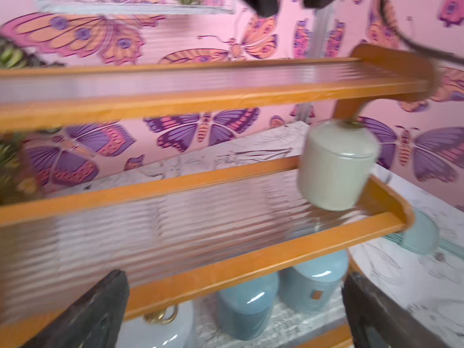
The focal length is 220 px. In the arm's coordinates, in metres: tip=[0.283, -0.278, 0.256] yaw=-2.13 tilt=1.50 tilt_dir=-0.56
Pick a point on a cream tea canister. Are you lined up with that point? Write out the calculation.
Cream tea canister: pixel (338, 165)
Going straight down, the gripper lands: below the image
Gap right in the image ≈ 0.104 m
Gap up in the image ≈ 0.134 m
Image right, in the arm's axes = (cos(yaw), sin(yaw)) = (cos(-2.13), sin(-2.13)) = (-0.531, -0.848)
Image up, in the arm's axes = (-sin(yaw), cos(yaw)) = (0.848, -0.531)
Move = gap right · image right + gap up · image up = 0.104 · (-0.531, -0.848) + 0.134 · (0.848, -0.531) = (0.058, -0.159) m
New position = tip + move = (0.283, -0.278) + (0.058, -0.159) = (0.341, -0.437) m
Distance to move = √(0.058² + (-0.159)²) = 0.169 m
Lined up (within 0.02 m)? 0.169 ≥ 0.02, so no
